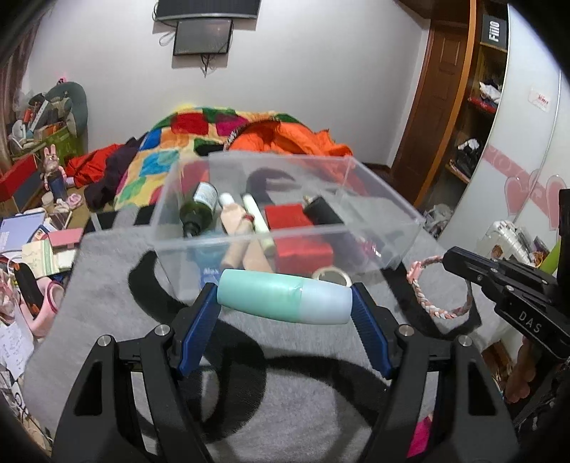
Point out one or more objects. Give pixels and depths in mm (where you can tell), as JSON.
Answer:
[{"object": "clear plastic bin", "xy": [374, 246]}, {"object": "pink-and-white braided ring", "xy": [442, 296]}, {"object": "grey blanket", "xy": [303, 402], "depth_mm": 120}, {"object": "mint-and-pale-blue bottle", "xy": [285, 301], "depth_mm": 104}]

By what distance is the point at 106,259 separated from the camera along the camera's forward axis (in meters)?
0.189

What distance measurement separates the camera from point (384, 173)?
2360 mm

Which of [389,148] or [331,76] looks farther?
[389,148]

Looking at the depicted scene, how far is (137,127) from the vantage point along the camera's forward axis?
129.9cm

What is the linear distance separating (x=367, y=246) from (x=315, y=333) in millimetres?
94

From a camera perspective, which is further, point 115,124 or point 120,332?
point 115,124

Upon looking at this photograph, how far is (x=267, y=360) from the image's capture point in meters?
0.145

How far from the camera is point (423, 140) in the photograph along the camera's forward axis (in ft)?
5.870

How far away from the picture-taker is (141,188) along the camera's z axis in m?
0.483

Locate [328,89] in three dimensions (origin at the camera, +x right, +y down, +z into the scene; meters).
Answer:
(0.382, -1.234, 1.606)

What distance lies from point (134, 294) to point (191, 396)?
0.112m

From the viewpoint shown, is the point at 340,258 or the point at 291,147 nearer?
the point at 340,258

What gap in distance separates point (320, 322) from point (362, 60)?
86.23 inches

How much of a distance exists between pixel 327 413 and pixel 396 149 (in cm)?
268.3

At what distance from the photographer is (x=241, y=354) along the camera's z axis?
5.75 inches

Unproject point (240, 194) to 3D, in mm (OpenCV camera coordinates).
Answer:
(-63, -50, 299)

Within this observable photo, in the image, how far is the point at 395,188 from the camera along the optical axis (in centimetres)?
208.5
